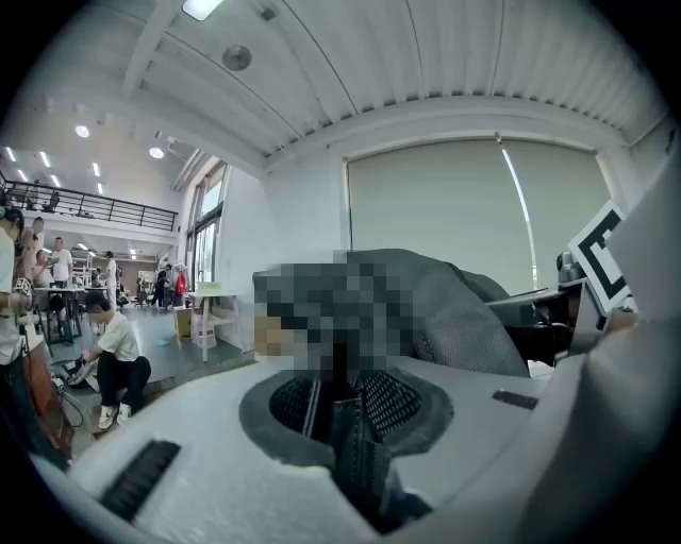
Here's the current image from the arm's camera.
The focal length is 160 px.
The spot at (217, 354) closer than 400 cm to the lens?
Yep
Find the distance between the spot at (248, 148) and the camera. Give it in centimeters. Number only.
159.8
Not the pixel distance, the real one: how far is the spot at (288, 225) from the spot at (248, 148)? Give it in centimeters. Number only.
123.3
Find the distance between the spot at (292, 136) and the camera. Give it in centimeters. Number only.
159.2
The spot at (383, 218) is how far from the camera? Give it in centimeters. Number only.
150.5
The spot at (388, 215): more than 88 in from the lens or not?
Nope
